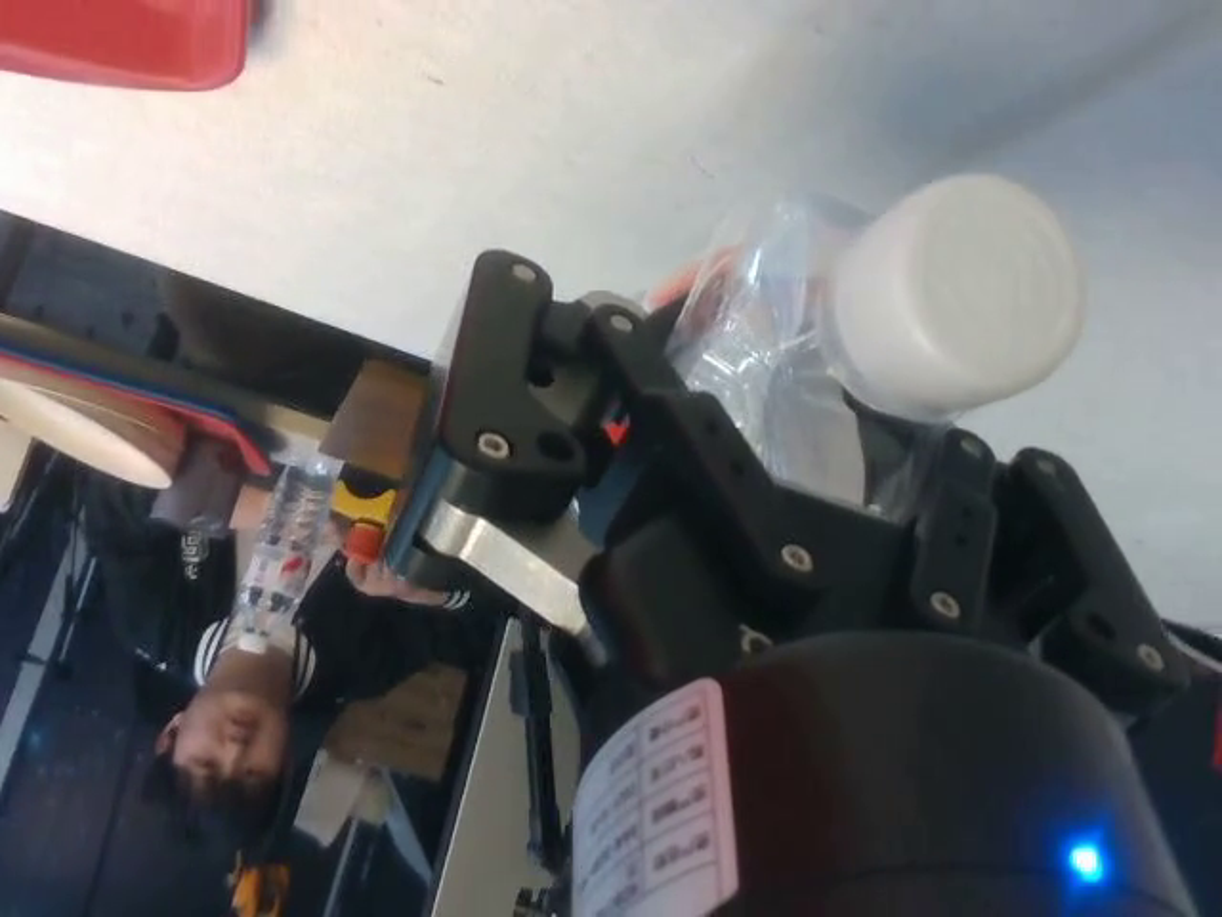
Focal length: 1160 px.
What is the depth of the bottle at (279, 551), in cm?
133.7
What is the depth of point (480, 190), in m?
0.42
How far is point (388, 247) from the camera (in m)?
0.50
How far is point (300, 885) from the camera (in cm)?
346.1
